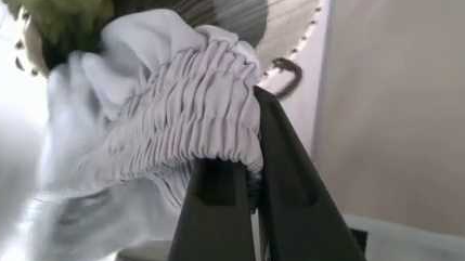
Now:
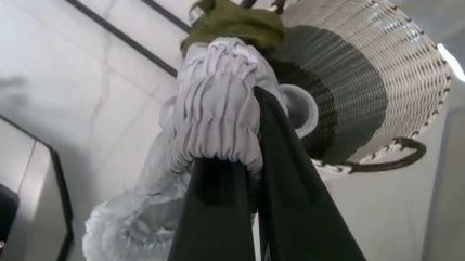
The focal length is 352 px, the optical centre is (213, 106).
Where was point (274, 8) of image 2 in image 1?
out of view
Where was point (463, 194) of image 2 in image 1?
[345, 78]
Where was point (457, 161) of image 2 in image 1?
[340, 46]
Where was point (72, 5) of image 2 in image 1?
out of view
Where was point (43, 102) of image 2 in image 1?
out of view
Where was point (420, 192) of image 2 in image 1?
[308, 81]
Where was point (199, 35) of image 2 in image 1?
out of view
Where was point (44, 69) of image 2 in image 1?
out of view
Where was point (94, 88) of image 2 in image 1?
out of view
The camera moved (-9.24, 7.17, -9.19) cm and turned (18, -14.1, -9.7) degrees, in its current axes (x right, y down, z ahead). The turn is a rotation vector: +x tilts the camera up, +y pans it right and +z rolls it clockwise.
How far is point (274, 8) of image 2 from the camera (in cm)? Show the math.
Same point in image 1: out of view, so can't triangulate
Depth: about 59.5 cm
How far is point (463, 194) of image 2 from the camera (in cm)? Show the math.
Same point in image 1: (345, 78)
Lens distortion: too large to triangulate
Depth: about 107.5 cm
